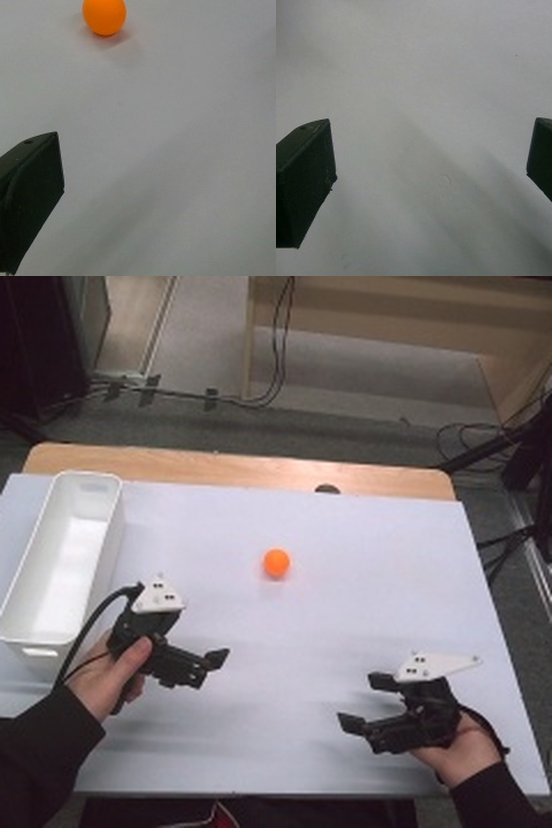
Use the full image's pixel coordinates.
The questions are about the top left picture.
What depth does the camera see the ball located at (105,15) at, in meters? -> 0.223 m.
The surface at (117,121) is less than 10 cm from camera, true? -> No.
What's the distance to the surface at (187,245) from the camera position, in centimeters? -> 15.4 cm.
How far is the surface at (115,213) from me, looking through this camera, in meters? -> 0.161 m.
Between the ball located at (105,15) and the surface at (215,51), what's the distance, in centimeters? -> 11.5 cm.
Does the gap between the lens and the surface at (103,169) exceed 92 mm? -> Yes.
